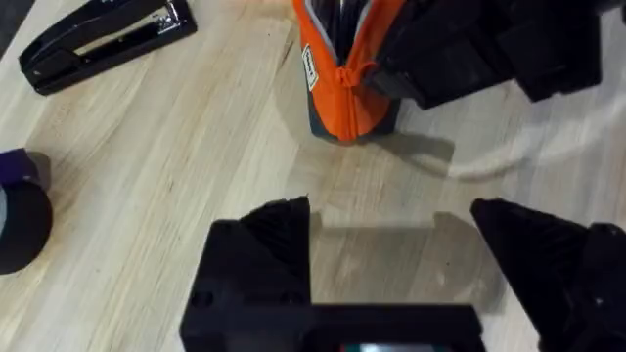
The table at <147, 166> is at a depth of 35 cm.
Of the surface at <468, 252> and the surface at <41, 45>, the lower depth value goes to the surface at <468, 252>.
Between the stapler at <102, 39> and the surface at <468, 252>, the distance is 41 cm.
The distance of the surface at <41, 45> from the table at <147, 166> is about 15 cm.
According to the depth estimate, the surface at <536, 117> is 31 cm from the camera.
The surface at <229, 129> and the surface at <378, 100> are 15 cm apart.
